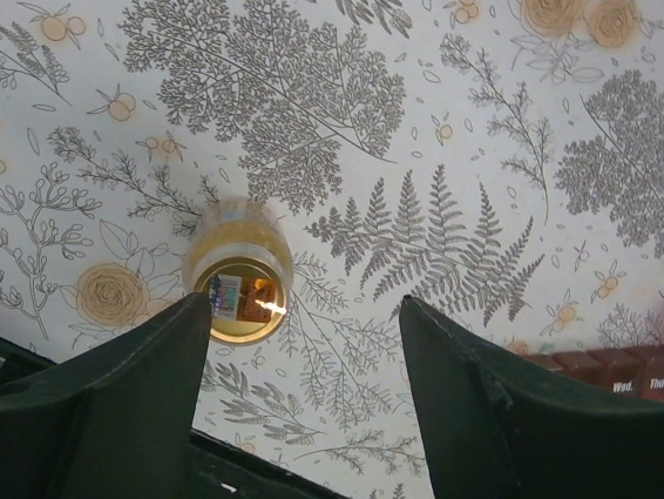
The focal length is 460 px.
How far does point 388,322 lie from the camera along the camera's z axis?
298 mm

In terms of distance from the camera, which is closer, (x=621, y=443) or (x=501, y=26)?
(x=621, y=443)

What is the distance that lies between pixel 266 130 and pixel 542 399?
0.21 meters

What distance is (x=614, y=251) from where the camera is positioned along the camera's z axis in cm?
31.5

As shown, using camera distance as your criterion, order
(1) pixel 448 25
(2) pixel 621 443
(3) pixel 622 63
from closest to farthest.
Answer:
(2) pixel 621 443
(1) pixel 448 25
(3) pixel 622 63

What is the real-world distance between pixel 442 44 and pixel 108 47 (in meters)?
0.18

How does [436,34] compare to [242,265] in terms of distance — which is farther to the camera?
[436,34]

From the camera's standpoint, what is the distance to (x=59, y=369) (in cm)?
8.4

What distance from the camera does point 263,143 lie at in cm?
25.4

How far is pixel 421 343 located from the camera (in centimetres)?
12.2

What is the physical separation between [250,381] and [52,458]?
240 mm

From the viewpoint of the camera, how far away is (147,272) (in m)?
0.26

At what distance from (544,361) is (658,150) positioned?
15.3cm

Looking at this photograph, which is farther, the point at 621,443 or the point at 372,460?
the point at 372,460

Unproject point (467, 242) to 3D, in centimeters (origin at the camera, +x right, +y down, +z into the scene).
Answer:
(8.5, -0.4, 29.3)

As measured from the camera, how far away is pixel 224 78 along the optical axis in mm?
241

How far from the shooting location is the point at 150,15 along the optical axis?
0.23 m

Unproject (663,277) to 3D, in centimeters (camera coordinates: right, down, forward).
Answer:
(23.1, 2.0, 32.9)

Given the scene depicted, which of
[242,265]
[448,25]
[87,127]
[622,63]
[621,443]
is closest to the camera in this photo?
[621,443]

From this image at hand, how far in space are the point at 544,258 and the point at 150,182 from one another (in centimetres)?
25.0

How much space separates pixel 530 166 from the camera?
287 mm

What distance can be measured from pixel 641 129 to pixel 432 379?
0.27 metres

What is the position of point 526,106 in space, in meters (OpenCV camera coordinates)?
(0.114, -0.084, 0.276)
